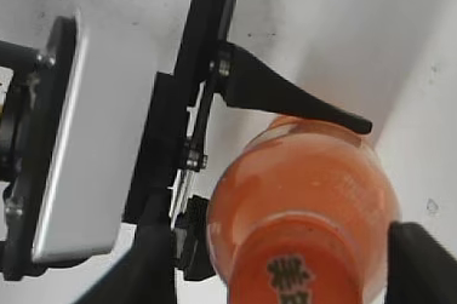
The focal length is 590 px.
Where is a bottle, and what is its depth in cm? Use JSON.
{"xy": [298, 224], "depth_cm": 11.8}
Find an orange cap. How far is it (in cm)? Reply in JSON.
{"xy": [295, 286], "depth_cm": 11.1}
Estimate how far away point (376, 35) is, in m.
0.355
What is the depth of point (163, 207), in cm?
23.4
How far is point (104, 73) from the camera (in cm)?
15.7
